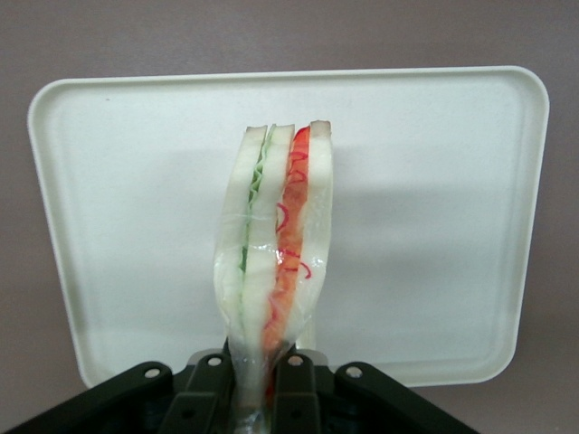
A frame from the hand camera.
3D dist the tray at pixel column 434, row 181 to the sandwich at pixel column 273, row 245	7.2 inches
depth margin the tray at pixel column 434, row 181 over the sandwich at pixel column 273, row 245	5.2 inches
viewer distance to the spot at column 82, row 353	11.8 inches
depth at the spot at column 58, row 185	10.6 inches
point-to-point distance the spot at column 35, row 102–the spot at column 133, row 299	6.5 inches
the spot at column 363, row 337 observed depth	12.2 inches
